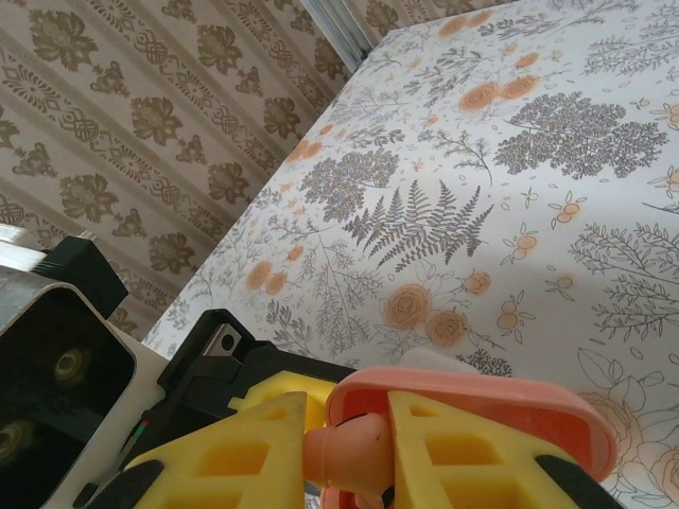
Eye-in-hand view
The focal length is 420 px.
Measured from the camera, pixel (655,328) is 216mm away.
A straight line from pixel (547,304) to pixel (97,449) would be 245mm long.
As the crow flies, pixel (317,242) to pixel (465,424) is 380mm.
